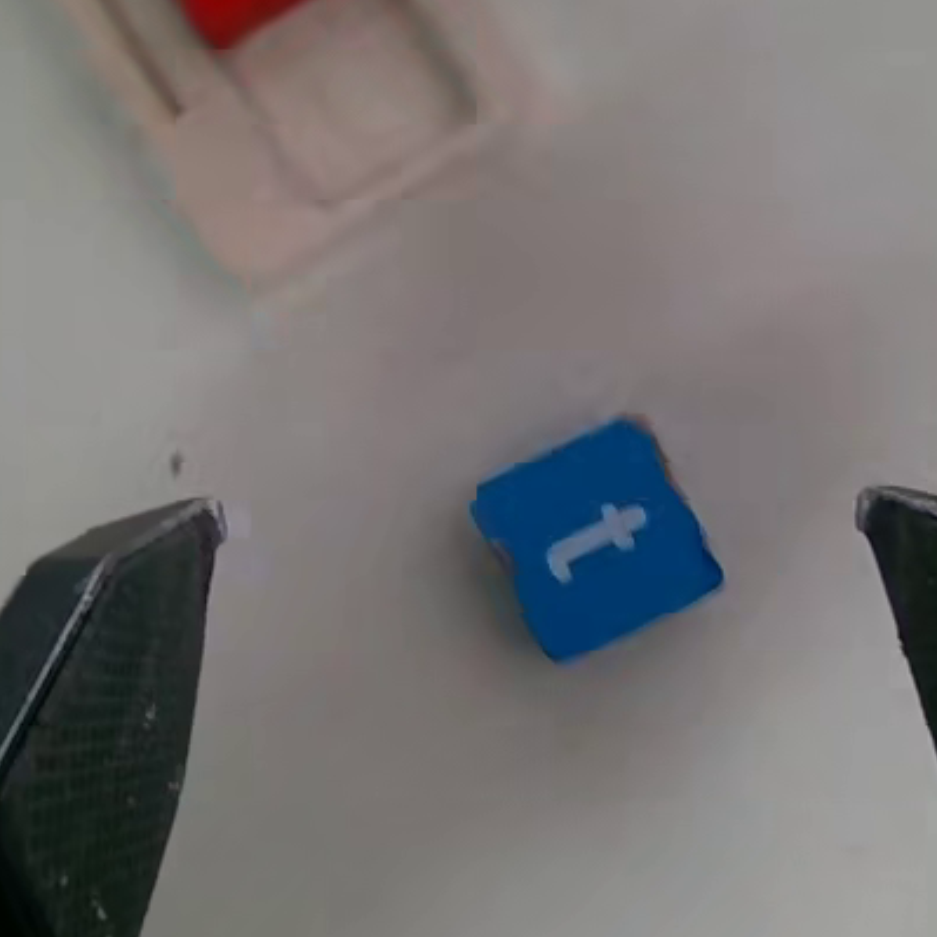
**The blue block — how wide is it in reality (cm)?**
2.8 cm

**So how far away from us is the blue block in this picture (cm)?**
13.8 cm

